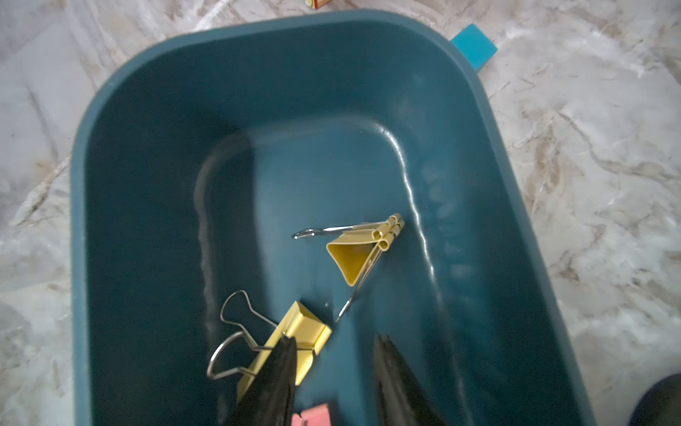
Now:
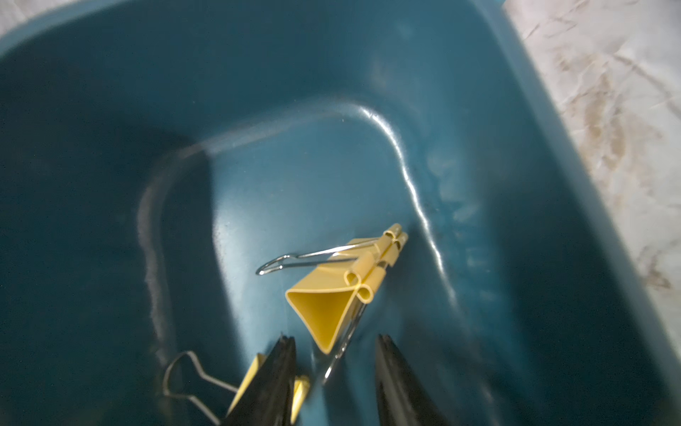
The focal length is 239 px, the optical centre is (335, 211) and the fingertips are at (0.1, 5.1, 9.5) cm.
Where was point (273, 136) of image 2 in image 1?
[306, 136]
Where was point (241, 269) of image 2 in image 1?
[274, 236]
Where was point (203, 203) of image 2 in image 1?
[246, 180]
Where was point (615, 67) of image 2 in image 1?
[558, 121]
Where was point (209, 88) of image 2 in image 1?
[269, 96]
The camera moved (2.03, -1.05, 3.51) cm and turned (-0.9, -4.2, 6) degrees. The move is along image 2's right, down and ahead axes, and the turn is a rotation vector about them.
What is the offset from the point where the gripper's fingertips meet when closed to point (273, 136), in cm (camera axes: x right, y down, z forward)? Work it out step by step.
Same point in image 1: (306, 136)
Lens distortion: small
Without the rotation = (306, 136) rotated by (0.9, 4.2, -6) degrees = (316, 135)
Shift in x = 316 − 273 = 43 px
Pixels from centre = 316 − 335 = -19 px
Depth = (focal length × move right − pixels from centre × move ahead) / shift = (239 × 2.03 − (-19) × 3.51) / 43 = (485.17 − (-66.69)) / 43 = 551.86 / 43 = 12.8 cm
Right of the camera ≈ -3.3 cm
Down from the camera ≈ -3.8 cm
Offset = (right, down, depth) − fingertips = (-3.3, -3.8, 12.8) − (0.1, 5.1, 9.5) = (-3.4, -8.9, 3.3) cm
Between the fingers? no
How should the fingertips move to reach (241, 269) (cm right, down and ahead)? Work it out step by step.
Same point in image 1: (274, 236)
Lens distortion: small
Without the rotation = (274, 236) rotated by (0.9, 4.2, -6) degrees = (295, 237)
Shift in x = 295 − 241 = 54 px
Pixels from centre = 295 − 335 = -40 px
Depth = (focal length × move right − pixels from centre × move ahead) / shift = (239 × 2.03 − (-40) × 3.51) / 54 = (485.17 − (-140.4)) / 54 = 625.57 / 54 = 11.6 cm
Right of the camera ≈ -4.6 cm
Down from the camera ≈ 2.6 cm
Offset = (right, down, depth) − fingertips = (-4.6, 2.6, 11.6) − (0.1, 5.1, 9.5) = (-4.7, -2.5, 2.1) cm
Between the fingers? no
